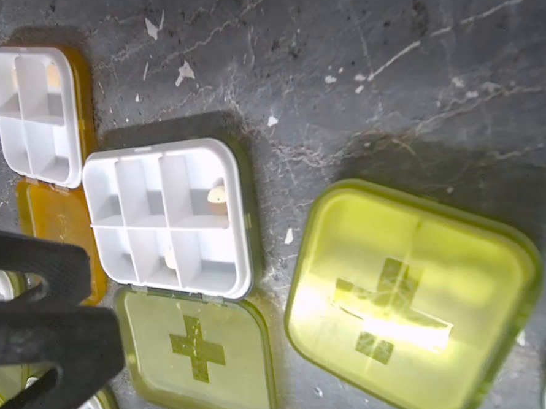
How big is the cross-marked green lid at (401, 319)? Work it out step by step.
Real span ≈ 7.0 cm
Opposite edges: (376, 396), (440, 204)
Apparent span = sqrt((440 - 376)^2 + (396 - 204)^2) = 202 px
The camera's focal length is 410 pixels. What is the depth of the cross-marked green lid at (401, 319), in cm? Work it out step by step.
Distance = focal length * real span / apparent span = 410 * 7.0 / 202 = 14.2 cm
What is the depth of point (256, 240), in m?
0.183
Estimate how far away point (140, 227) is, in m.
0.196
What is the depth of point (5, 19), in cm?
24.2
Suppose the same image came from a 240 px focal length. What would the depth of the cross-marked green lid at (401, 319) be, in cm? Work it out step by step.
Distance = focal length * real span / apparent span = 240 * 7.0 / 202 = 8.3 cm
